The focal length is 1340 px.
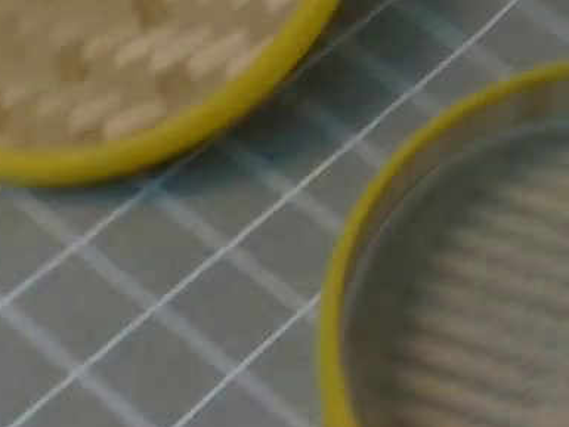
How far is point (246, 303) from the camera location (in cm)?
59.0

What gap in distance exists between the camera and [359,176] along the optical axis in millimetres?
625

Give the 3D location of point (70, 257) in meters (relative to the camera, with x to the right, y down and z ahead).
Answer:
(-0.090, 0.020, 0.611)

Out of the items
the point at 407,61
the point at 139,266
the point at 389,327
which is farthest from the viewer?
the point at 407,61

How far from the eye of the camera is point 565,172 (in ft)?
1.909

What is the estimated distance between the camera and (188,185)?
63.0 centimetres

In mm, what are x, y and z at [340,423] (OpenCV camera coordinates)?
(19, 73, 470)

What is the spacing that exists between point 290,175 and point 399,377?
136 millimetres

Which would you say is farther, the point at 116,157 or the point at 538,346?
the point at 116,157

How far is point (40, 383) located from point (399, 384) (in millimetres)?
149

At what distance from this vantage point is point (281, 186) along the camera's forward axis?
62.5cm

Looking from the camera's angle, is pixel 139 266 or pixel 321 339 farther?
pixel 139 266

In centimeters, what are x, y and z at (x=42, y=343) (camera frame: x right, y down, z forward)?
(-9.8, 5.4, 58.6)

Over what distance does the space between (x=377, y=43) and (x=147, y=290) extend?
0.570 ft

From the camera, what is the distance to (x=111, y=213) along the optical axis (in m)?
0.624

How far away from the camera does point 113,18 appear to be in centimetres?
66.6

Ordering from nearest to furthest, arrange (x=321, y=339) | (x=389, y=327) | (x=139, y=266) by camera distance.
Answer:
1. (x=321, y=339)
2. (x=389, y=327)
3. (x=139, y=266)

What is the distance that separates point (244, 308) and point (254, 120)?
104 millimetres

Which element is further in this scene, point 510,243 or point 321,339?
point 510,243

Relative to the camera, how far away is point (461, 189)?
57.6 cm

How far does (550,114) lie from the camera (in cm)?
58.9

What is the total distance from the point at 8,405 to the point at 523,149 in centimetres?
23.8

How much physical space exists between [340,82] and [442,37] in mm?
58
